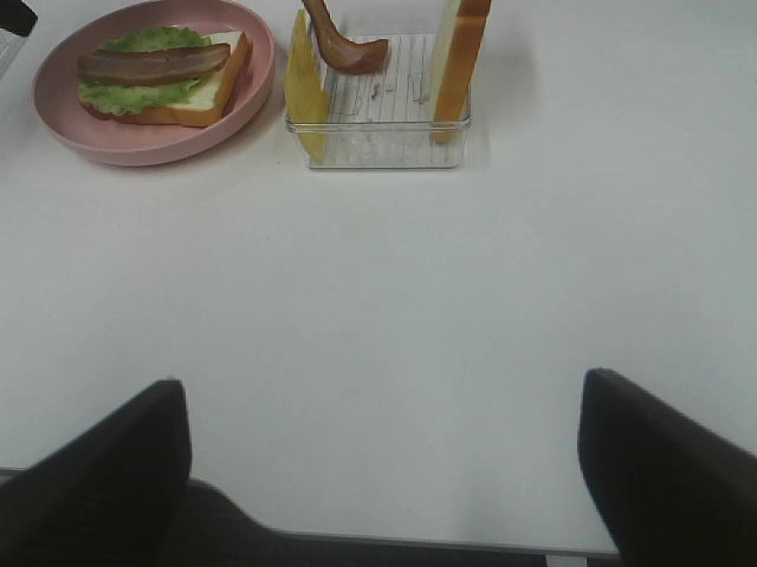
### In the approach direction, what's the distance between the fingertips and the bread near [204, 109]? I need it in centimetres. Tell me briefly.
38.1 centimeters from the fingertips.

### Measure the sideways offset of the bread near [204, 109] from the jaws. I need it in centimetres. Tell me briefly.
From here, 12.9 centimeters left.

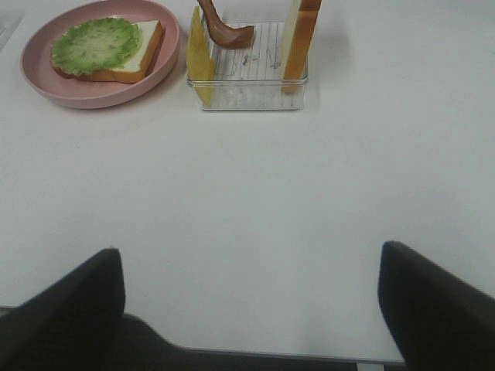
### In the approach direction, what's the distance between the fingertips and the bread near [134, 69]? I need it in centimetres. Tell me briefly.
38.3 centimeters from the fingertips.

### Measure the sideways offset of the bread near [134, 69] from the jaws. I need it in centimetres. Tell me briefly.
From here, 12.8 centimeters left.

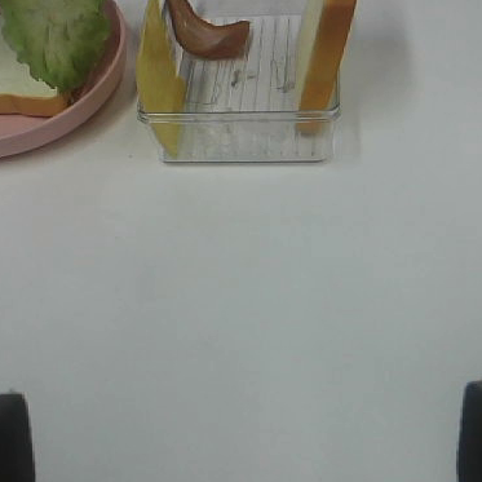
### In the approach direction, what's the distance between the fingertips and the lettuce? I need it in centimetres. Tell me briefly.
39.3 centimeters from the fingertips.

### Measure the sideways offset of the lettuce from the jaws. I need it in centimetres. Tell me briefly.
From here, 12.2 centimeters left.

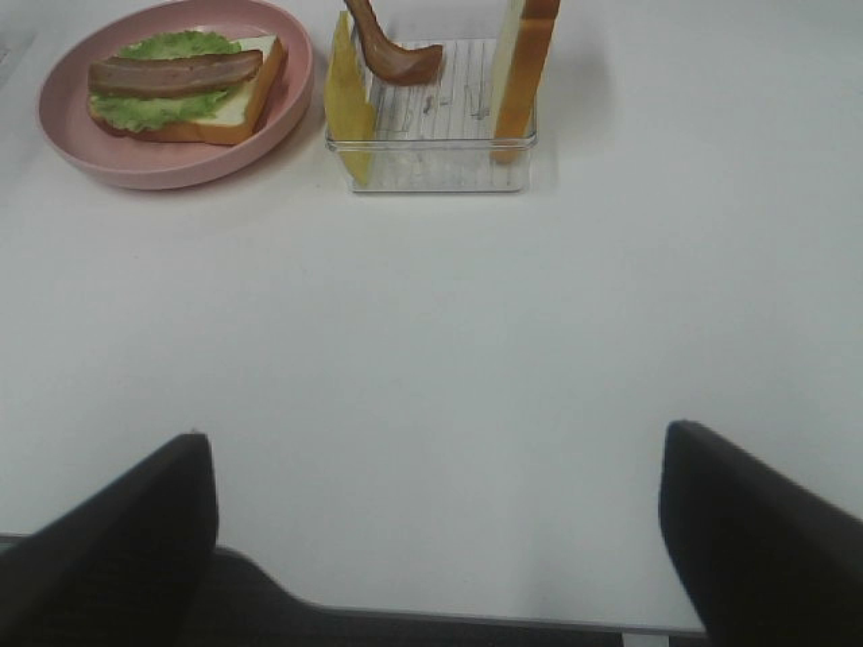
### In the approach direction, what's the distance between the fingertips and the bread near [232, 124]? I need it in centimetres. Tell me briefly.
38.1 centimeters from the fingertips.

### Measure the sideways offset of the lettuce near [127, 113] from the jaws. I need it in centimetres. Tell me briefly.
From here, 20.6 centimeters left.

